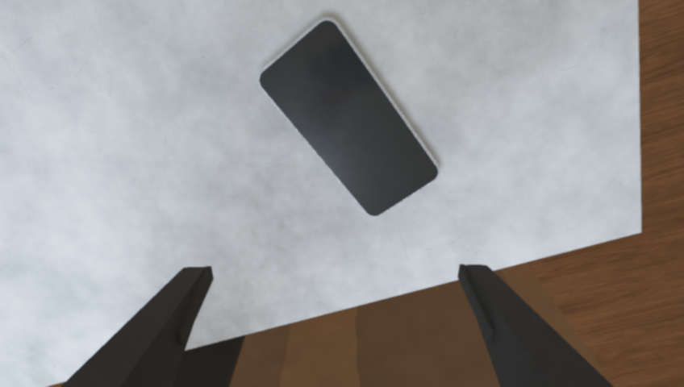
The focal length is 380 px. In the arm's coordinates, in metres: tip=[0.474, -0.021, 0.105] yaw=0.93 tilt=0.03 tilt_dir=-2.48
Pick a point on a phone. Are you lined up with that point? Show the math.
Phone: pixel (348, 118)
Where the gripper would land: (343, 116)
Error right in the image ≈ 0.003 m
Error up in the image ≈ -0.002 m
Image right, in the arm's axes = (cos(yaw), sin(yaw)) = (cos(0.93), sin(0.93)) = (0.598, 0.802)
Image up, in the arm's axes = (-sin(yaw), cos(yaw)) = (-0.802, 0.598)
Move = error right · image right + error up · image up = 0.003 · (0.598, 0.802) + (-0.002) · (-0.802, 0.598) = (0.003, 0.001) m
Target = tip + move = (0.474, -0.021) + (0.003, 0.001) = (0.477, -0.020) m
Distance to move = √(0.003² + 0.001²) = 0.003 m
Lined up (within 0.02 m)? 0.003 < 0.02, so yes
